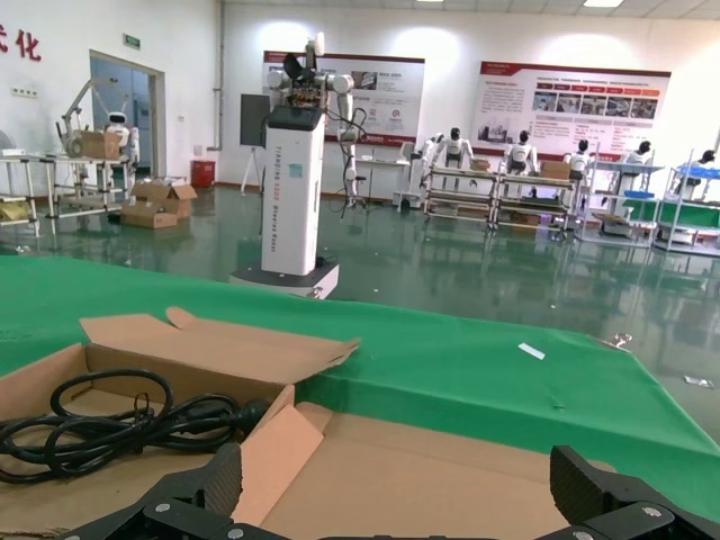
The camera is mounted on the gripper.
As far as I can tell, the bare lid @ (474, 473) is 0.4 metres from the camera.
As far as I can tell, point (105, 484) is 0.4 metres from the camera.
From the lens, point (656, 475) is about 0.4 metres away.
Point (105, 335) has a depth from the camera of 0.5 metres.
